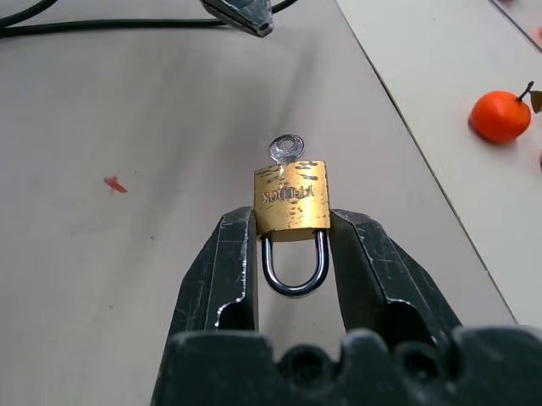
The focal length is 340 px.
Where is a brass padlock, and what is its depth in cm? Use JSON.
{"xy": [291, 195], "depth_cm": 9.9}
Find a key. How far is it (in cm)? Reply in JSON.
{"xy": [288, 149], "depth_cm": 12.0}
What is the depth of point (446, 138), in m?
0.242
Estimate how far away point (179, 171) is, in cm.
20.0
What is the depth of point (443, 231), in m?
0.204
